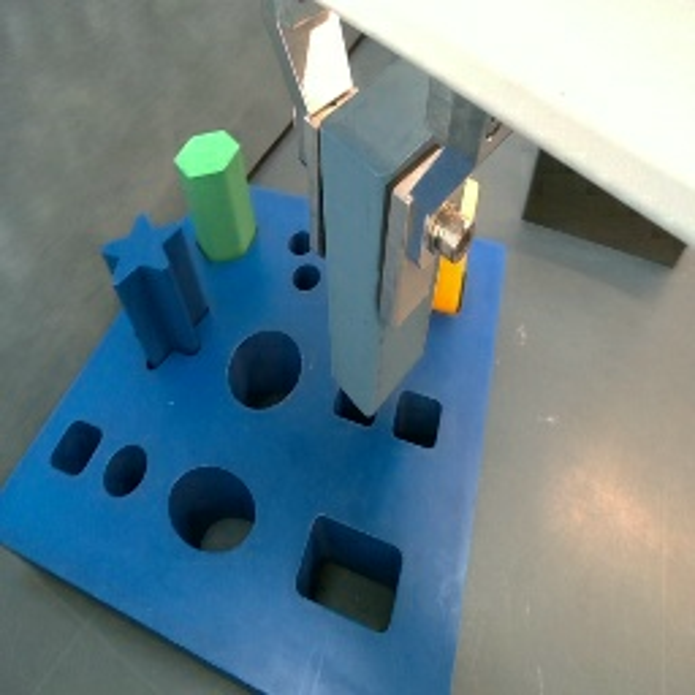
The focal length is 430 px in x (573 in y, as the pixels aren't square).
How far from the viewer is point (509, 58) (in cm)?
6.9

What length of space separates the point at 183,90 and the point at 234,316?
20.9 cm

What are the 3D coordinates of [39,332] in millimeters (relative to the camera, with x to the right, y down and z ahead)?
(-206, -9, 288)

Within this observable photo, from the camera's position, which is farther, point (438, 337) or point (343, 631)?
point (438, 337)

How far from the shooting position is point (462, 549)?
0.190m

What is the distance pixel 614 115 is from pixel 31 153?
360 millimetres

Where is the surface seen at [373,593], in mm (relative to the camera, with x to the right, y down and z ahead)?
(18, 98, 229)

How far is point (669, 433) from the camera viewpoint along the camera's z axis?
0.873 feet

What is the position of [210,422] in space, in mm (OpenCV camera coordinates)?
(-70, 29, 230)

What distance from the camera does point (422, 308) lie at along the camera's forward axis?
0.572 ft

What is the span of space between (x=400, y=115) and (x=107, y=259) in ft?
0.578

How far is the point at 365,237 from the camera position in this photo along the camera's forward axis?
0.439 feet

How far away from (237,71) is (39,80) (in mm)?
173

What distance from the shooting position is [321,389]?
9.31 inches

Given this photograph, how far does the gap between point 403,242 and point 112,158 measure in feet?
0.997

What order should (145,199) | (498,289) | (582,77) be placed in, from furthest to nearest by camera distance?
(145,199) → (498,289) → (582,77)

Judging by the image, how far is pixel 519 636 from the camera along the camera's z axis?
216 mm

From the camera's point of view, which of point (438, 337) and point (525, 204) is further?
point (525, 204)

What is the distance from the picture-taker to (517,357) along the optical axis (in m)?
0.301

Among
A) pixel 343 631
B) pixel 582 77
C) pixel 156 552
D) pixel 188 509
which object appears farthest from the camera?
pixel 188 509

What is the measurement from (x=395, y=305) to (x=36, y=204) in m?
0.286

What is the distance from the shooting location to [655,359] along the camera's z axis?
0.961 ft

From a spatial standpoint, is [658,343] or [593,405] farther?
[658,343]
